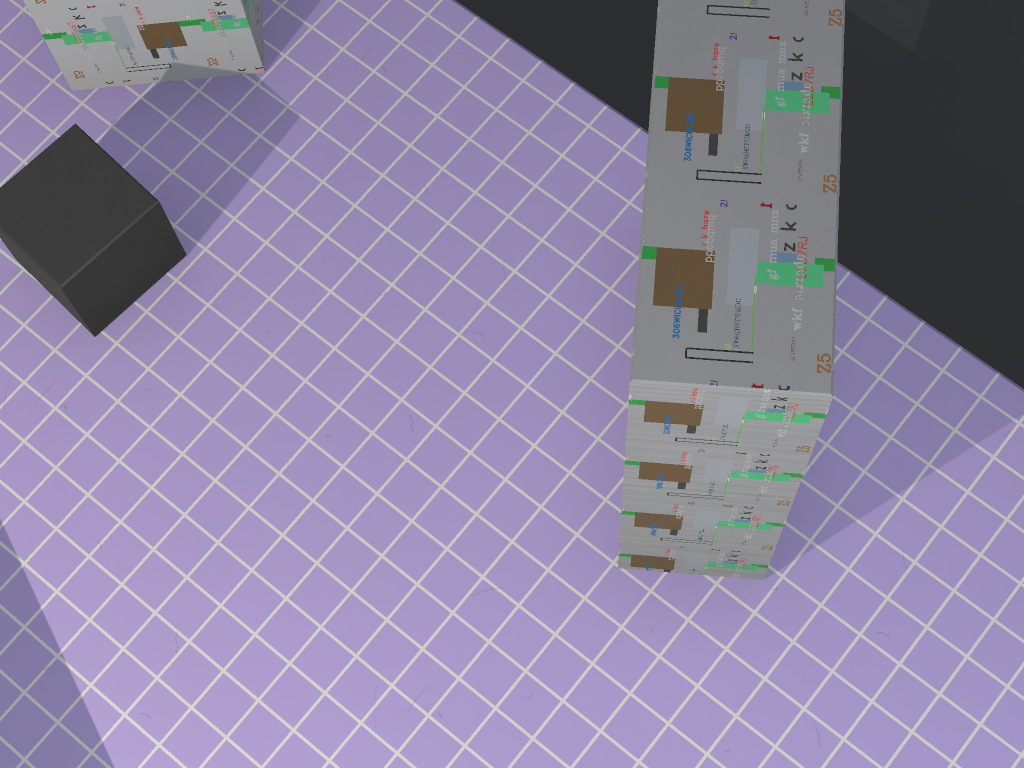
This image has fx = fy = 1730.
| the block at (x=86, y=229) to the box at (x=733, y=281) straight line | 30.5 cm |
| camera depth of the box at (x=733, y=281) | 50.5 cm |
| dist point (x=777, y=486) to point (x=536, y=666) | 15.3 cm |
| point (x=247, y=5) z distance from camera | 74.4 cm |
| depth at the block at (x=86, y=229) | 69.7 cm |
| point (x=166, y=171) minus point (x=777, y=486) depth | 19.1 cm |
| depth of point (x=536, y=666) | 68.0 cm |
| point (x=371, y=404) depth value | 72.1 cm |
